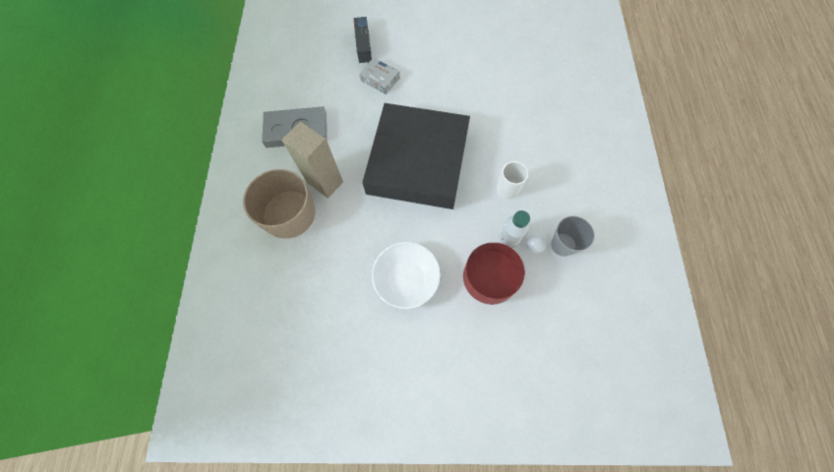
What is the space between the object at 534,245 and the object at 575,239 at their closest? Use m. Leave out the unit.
0.013
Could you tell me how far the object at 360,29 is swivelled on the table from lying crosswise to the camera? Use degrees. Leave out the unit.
82
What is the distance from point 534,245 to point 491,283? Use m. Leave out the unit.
0.115
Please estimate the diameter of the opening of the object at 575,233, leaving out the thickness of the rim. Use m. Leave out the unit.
0.069
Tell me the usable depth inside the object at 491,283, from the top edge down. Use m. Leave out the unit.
0.048
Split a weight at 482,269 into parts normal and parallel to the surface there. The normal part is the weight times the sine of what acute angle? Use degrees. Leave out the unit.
90
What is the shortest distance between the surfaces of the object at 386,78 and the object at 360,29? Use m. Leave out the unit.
0.011
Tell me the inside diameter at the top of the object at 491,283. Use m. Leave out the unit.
0.109
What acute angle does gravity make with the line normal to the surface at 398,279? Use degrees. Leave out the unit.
0
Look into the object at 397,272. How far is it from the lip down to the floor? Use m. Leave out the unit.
0.031
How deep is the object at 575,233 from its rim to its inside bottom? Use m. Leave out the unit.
0.066
